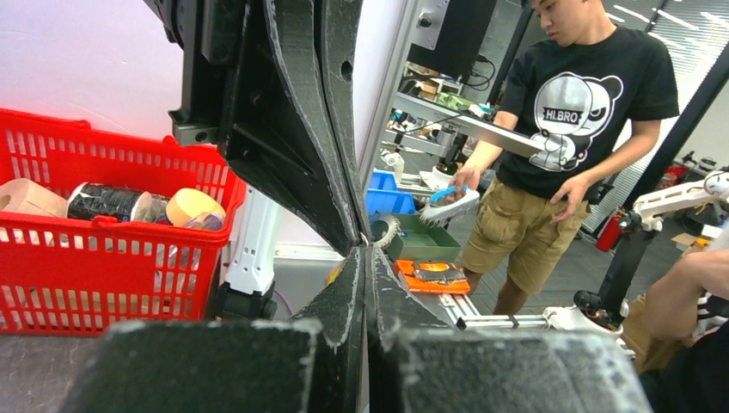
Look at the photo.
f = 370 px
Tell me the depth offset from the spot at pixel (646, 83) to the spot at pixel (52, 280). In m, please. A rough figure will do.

Depth difference is -0.53 m.

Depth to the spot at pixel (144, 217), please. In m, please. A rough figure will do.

About 0.67 m.

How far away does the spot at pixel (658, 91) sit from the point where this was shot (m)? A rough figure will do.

1.03 m.

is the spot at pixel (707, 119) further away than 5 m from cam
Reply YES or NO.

NO

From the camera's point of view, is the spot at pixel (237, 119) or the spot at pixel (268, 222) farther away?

Probably the spot at pixel (268, 222).

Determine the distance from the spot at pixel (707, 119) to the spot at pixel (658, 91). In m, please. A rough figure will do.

approx 3.45 m

